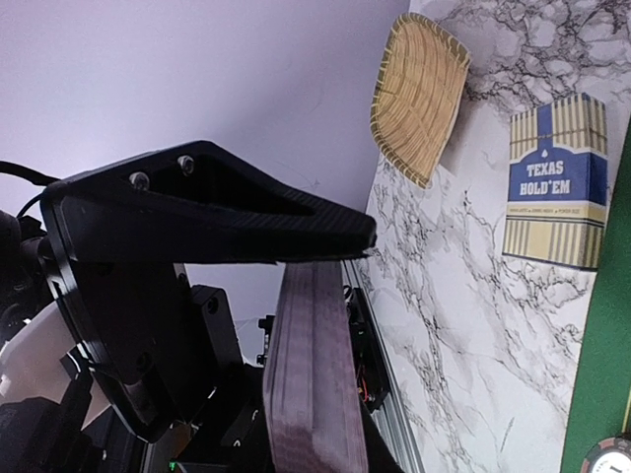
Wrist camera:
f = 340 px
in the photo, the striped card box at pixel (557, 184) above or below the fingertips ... above
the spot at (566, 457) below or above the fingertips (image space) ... below
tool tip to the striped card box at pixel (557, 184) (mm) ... 160
